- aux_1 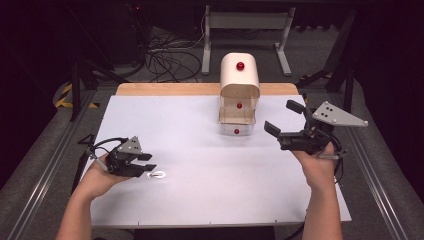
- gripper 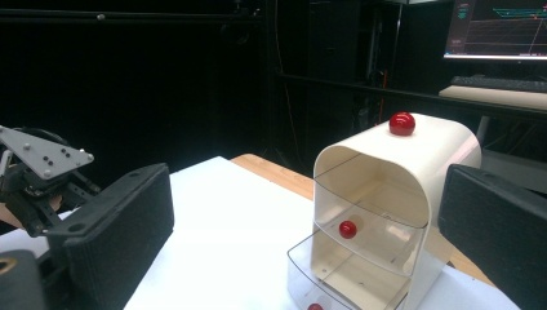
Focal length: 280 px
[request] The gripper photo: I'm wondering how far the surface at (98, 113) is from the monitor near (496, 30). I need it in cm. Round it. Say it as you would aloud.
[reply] One hundred seventy-four centimetres.
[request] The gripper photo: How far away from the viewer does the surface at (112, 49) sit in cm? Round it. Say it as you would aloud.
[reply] One hundred seven centimetres.
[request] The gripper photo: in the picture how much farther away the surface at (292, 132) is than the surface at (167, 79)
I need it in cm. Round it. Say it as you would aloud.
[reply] Thirty-four centimetres.
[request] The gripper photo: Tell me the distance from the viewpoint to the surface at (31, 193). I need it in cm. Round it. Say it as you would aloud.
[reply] Thirty-three centimetres.
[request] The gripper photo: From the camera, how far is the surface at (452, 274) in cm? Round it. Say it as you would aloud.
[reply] Thirty-seven centimetres.
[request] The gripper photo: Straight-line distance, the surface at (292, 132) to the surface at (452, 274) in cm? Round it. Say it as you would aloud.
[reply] One hundred twenty-six centimetres.
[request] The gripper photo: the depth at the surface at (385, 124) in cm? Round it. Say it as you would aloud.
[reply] Thirty-one centimetres.
